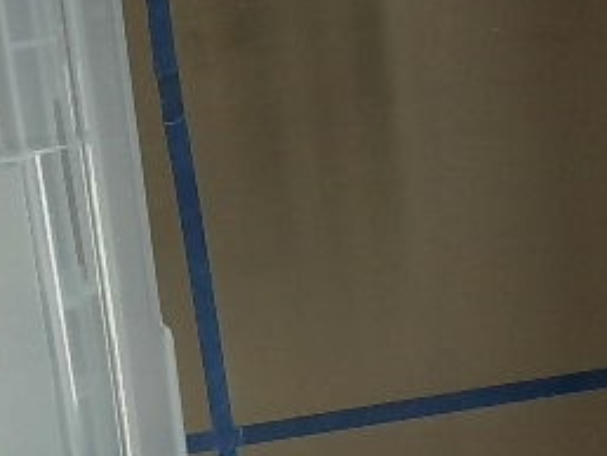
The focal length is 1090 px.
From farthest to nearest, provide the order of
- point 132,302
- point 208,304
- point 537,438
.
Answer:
point 537,438 > point 208,304 > point 132,302

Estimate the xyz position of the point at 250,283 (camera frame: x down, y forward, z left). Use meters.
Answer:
(0.026, 0.514, 0.025)

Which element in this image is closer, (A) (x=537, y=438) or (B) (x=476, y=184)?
(B) (x=476, y=184)

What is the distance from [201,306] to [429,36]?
0.531ft

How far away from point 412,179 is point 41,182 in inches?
7.59

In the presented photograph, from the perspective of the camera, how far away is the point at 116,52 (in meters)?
0.315

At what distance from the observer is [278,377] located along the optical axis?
1.727 ft

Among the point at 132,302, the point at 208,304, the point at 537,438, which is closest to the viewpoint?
the point at 132,302

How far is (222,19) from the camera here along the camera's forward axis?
0.484 meters

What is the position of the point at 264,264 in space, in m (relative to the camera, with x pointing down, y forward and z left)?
(0.017, 0.512, 0.018)

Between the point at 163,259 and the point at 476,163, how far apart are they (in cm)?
15.1

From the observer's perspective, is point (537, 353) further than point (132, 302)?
Yes

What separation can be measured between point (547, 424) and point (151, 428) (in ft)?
0.874

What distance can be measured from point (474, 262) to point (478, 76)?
87 millimetres

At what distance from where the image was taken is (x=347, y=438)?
21.20 inches

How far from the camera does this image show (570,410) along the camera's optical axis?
55.1cm

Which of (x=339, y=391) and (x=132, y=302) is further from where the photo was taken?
(x=339, y=391)

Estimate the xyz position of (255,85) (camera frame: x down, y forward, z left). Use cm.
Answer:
(-6.4, 49.3, 2.2)

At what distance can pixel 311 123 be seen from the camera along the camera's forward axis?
0.500 metres

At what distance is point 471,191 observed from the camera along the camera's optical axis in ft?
1.701

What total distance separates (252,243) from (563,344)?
0.157 m

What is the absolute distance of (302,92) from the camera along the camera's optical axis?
0.497 metres

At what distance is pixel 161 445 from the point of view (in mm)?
344
